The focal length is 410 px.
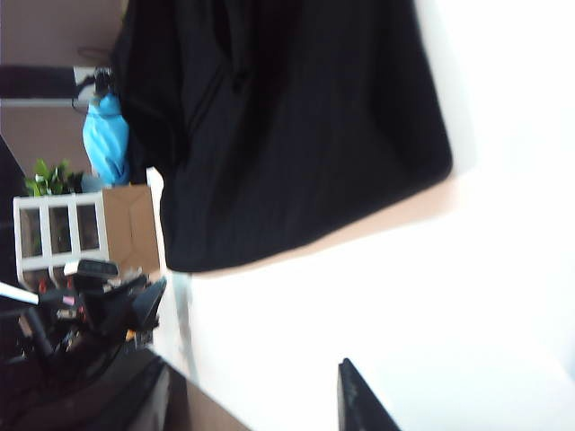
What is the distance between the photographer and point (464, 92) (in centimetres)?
12.2

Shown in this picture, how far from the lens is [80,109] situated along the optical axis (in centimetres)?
117.4

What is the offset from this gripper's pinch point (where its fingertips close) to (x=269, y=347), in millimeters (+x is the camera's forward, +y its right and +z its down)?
(194, -7, 57)

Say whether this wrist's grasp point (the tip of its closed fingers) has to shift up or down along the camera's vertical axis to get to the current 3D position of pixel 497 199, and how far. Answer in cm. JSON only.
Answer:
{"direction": "up", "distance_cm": 4.1}

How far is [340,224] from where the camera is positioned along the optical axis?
178 mm

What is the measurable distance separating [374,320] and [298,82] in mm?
115

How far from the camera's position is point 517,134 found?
0.108 metres

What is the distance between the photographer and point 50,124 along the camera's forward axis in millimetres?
1212

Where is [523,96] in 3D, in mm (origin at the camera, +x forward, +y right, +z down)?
(106, 59, -30)

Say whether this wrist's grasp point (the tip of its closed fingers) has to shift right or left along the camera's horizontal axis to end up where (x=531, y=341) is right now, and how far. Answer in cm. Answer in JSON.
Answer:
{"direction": "right", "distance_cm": 7.2}

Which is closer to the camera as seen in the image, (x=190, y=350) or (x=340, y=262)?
(x=340, y=262)

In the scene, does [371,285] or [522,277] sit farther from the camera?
[371,285]

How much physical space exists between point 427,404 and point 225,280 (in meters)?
0.253

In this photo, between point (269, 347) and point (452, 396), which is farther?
point (269, 347)

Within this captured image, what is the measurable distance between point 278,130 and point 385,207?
9.3 centimetres

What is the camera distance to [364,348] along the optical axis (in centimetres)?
18.2

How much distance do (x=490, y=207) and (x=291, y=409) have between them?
204 millimetres

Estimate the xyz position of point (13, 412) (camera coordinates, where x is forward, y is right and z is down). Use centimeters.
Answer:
(51.3, -35.3, 25.1)

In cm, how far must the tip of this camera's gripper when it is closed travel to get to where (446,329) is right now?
7.2

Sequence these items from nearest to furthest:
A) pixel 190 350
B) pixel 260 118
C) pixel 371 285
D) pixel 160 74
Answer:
pixel 371 285, pixel 260 118, pixel 160 74, pixel 190 350

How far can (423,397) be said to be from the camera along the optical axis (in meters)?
0.150

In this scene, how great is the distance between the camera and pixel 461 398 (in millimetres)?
134

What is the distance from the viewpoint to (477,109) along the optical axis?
118 millimetres

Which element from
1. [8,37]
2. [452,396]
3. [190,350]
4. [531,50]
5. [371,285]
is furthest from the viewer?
[8,37]

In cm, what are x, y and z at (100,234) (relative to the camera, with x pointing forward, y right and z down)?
(85.2, -40.0, 4.3)

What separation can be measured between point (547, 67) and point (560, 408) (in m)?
0.085

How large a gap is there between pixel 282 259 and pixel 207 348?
0.854 feet
